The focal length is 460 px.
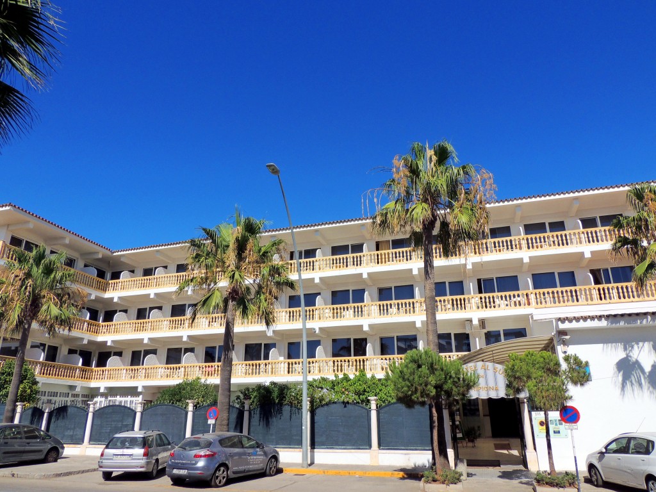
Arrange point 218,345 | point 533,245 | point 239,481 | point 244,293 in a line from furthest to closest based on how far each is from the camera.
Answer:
point 218,345, point 533,245, point 244,293, point 239,481

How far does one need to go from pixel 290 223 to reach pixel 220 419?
8052 mm

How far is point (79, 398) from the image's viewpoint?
27.6 metres

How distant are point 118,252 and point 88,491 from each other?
21.4 m

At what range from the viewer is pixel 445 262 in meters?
24.8

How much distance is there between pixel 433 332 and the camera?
579 inches

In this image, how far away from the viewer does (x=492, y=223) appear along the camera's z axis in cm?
2639

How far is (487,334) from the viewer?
79.5ft

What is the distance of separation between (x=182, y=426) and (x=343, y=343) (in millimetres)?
9884

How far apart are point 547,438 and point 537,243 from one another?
1236cm

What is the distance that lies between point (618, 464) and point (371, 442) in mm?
8935

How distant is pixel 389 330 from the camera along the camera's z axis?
84.2ft

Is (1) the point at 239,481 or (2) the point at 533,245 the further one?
(2) the point at 533,245

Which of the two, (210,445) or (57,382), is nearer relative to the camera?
(210,445)

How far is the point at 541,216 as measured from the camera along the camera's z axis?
2561 cm

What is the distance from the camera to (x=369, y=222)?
87.4 feet

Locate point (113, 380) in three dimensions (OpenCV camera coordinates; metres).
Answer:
(-13.12, 8.23, 27.89)

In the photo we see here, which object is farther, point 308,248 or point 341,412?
point 308,248

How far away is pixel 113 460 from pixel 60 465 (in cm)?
466

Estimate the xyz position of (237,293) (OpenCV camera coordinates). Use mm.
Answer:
(-3659, 1914, 18578)

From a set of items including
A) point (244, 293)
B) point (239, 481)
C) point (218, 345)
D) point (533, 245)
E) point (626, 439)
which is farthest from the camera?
point (218, 345)

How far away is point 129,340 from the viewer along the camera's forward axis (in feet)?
97.1

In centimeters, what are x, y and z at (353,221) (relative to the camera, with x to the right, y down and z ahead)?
(152, -141, 2681)
